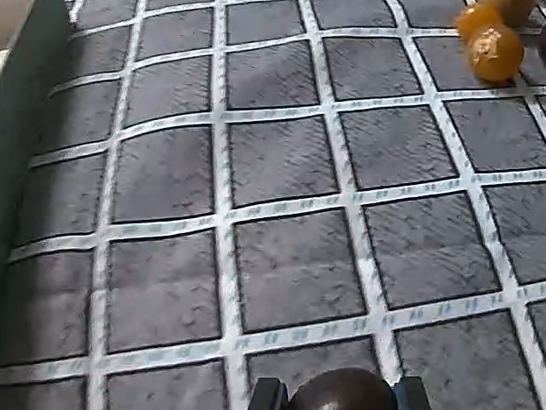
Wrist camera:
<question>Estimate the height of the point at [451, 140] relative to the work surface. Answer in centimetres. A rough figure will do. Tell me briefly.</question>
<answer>It's 0 centimeters up.</answer>
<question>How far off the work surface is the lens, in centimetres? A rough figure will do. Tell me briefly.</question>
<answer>The camera is at 13 centimeters.</answer>
